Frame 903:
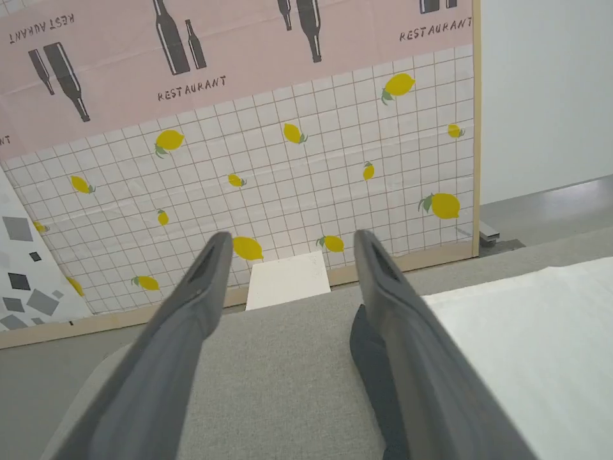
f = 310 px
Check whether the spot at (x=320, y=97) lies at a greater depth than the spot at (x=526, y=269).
Yes
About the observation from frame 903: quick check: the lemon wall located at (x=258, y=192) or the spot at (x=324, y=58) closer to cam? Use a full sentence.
Looking at the lemon wall located at (x=258, y=192) and the spot at (x=324, y=58), what sits nearer the lens is the spot at (x=324, y=58).
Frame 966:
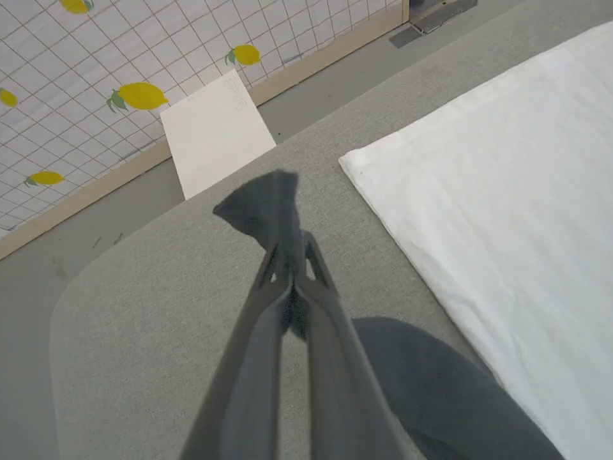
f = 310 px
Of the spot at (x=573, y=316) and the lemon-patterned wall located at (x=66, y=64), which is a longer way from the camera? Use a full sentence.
Between the lemon-patterned wall located at (x=66, y=64) and the spot at (x=573, y=316), the one that lies farther from the camera is the lemon-patterned wall located at (x=66, y=64).
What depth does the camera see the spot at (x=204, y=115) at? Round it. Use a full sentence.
Looking through the camera, the spot at (x=204, y=115) is about 70cm away.
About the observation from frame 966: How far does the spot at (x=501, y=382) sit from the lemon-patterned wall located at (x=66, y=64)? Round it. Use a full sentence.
The estimated distance from the spot at (x=501, y=382) to the lemon-patterned wall located at (x=66, y=64) is 80cm.
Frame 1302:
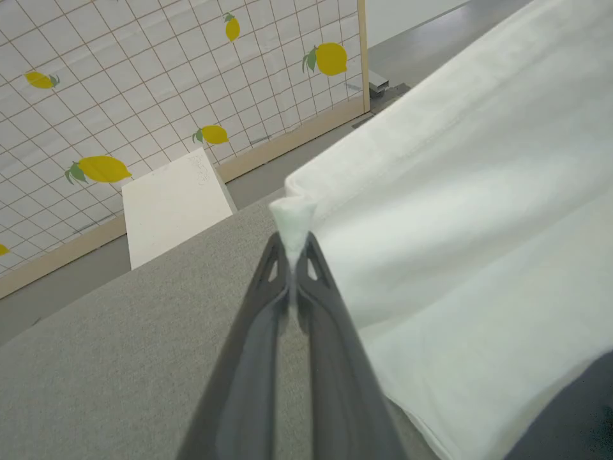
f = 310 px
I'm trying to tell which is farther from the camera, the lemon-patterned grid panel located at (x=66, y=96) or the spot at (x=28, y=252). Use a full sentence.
Out of the lemon-patterned grid panel located at (x=66, y=96) and the spot at (x=28, y=252), the one further from the camera is the spot at (x=28, y=252).
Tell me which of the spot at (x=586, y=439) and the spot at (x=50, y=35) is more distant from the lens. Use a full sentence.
Out of the spot at (x=586, y=439) and the spot at (x=50, y=35), the one further from the camera is the spot at (x=50, y=35).
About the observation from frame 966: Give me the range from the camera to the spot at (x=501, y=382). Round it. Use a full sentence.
The depth of the spot at (x=501, y=382) is 22cm.
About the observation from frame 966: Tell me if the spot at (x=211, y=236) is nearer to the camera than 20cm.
No
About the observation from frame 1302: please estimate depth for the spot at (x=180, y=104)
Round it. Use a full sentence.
The spot at (x=180, y=104) is at a depth of 65cm.
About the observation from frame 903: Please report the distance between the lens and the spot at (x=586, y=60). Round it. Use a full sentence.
Along the camera's viewing axis, the spot at (x=586, y=60) is 97cm out.
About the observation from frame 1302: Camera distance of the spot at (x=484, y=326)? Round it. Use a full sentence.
The scene depth at the spot at (x=484, y=326) is 21cm.
